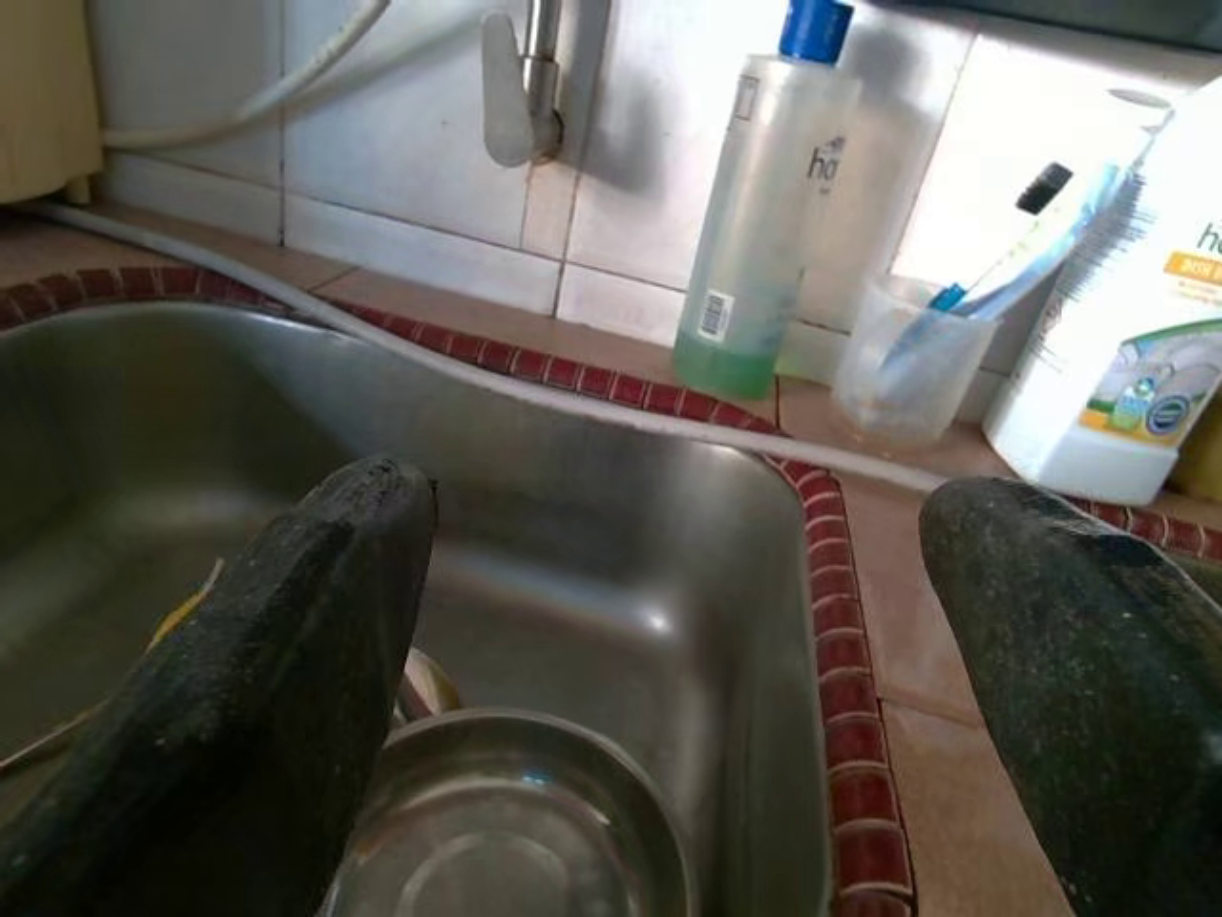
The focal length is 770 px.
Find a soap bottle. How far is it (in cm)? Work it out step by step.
Pixel: (783, 151)
Opposite edges: (715, 182), (823, 210)
Size in the image = √((823 − 715)² + (210 − 182)²) = 112 px
True size ≈ 5.7 cm
Distance from the camera = focal length × true size / size in the image = 770 × 5.7 / 112 = 39.2 cm
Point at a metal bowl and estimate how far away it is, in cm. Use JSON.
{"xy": [503, 812], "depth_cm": 33.8}
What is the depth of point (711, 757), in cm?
36.5
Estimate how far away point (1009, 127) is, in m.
0.408
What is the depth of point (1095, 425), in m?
0.386
